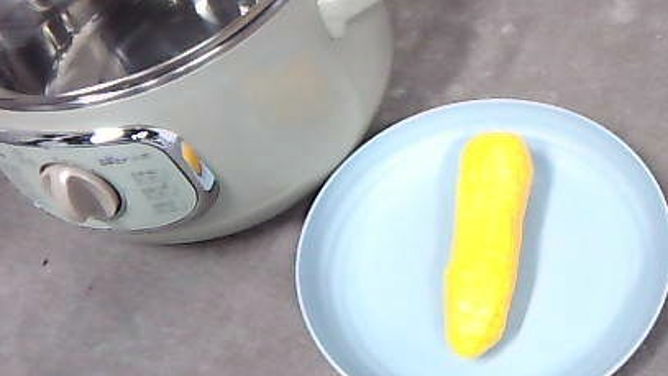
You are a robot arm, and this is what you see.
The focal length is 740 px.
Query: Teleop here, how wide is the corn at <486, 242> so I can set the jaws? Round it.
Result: 4 cm
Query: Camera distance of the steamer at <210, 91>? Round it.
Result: 35 cm
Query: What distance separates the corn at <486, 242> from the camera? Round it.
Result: 38 cm
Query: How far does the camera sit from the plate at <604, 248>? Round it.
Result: 40 cm
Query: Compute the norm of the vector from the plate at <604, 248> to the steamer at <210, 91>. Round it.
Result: 22 cm
